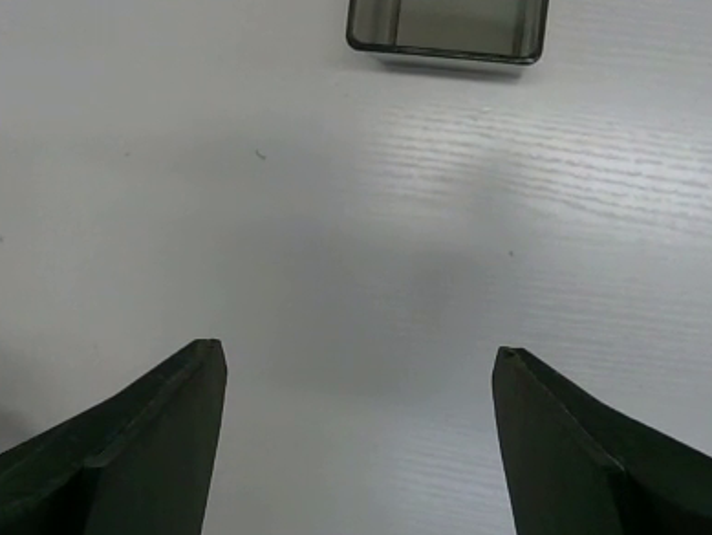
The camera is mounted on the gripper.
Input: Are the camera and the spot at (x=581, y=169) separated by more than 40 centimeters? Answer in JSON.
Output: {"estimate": false}
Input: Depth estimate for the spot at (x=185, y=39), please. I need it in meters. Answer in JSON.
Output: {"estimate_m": 0.38}
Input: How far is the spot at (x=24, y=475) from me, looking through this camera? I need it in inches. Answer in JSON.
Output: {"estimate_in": 3}
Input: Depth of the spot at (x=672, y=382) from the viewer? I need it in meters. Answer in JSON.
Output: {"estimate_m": 0.35}
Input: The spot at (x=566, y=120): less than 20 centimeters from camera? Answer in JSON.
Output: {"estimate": false}
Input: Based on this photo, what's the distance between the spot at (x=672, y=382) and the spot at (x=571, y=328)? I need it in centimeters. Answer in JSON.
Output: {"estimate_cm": 6}
